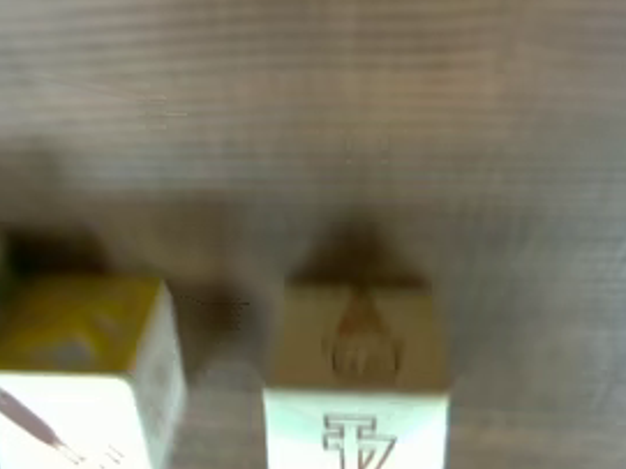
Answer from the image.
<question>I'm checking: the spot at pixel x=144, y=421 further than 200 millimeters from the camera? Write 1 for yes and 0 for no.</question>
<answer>0</answer>
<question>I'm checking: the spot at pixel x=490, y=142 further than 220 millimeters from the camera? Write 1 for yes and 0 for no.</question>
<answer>0</answer>
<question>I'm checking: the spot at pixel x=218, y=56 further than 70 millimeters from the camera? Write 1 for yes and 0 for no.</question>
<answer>1</answer>
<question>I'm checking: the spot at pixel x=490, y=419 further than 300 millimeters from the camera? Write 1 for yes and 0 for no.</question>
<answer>0</answer>
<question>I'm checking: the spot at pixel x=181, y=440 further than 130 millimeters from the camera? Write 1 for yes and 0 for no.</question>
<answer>1</answer>
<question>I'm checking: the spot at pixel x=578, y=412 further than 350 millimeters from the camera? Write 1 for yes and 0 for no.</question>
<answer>0</answer>
